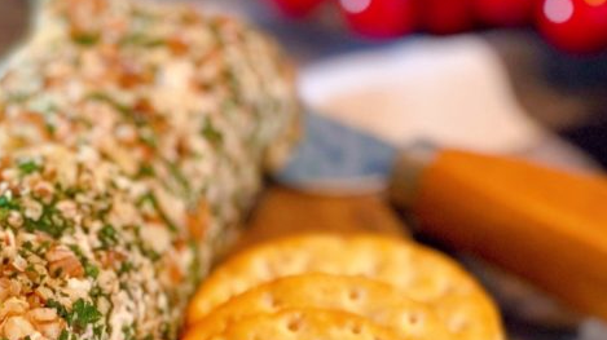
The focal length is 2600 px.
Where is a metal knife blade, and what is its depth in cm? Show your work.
Pixel: (337, 159)
Edge pixels: (287, 159), (395, 159)
Apparent size = 395 - 287 = 108 px
Real size ≈ 2.6 cm
Distance from the camera = focal length * real size / apparent size = 2600 * 2.6 / 108 = 62.6 cm
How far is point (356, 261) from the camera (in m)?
0.563
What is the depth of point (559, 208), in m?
0.594
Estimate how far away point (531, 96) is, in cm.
70.7
